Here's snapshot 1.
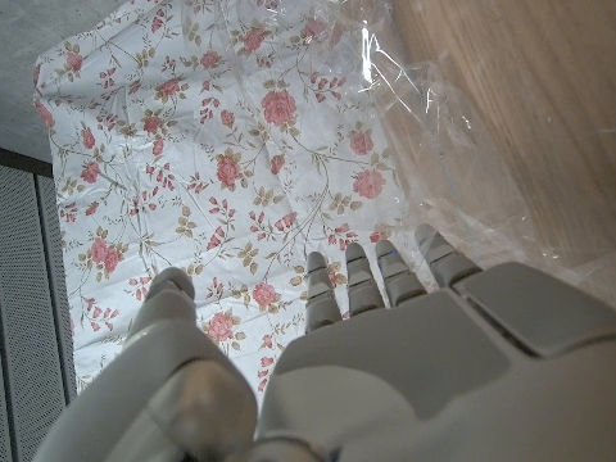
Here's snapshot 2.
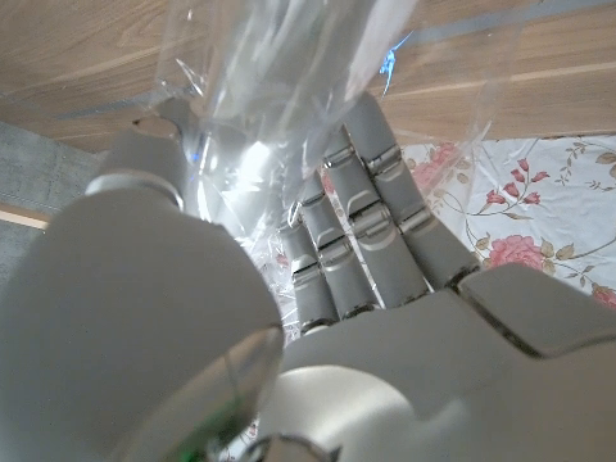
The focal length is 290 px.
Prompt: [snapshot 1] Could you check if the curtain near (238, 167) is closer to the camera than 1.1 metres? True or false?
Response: True.

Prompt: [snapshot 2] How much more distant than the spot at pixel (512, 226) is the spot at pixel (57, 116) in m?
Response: About 0.228 metres further away.

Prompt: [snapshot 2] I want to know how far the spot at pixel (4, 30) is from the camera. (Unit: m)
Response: The spot at pixel (4, 30) sits about 0.418 metres away.

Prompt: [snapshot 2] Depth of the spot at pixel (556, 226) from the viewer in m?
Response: It's roughly 0.440 metres from the lens.

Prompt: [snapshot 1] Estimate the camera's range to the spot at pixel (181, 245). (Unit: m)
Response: About 0.697 metres from the camera.

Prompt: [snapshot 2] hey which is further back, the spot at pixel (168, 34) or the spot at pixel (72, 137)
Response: It would be the spot at pixel (72, 137).

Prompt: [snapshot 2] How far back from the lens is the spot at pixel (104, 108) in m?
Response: It's roughly 0.614 metres from the lens.

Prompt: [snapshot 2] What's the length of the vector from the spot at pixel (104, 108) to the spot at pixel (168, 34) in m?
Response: I get 0.346 metres.

